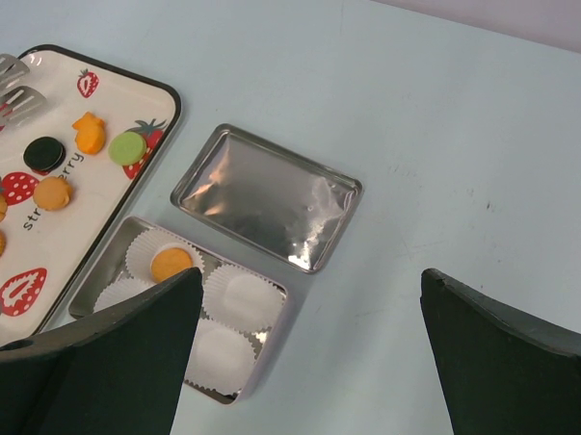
Cutting away the image from the top down, is the green disc gone before the orange cookie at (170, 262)?

Yes.

Which border of the frame, right or left, lies furthest from the green disc?

Right.

Which direction, left or right, do you sweep the orange cookie to get it farther from the gripper, as the camera sees it?

Left.

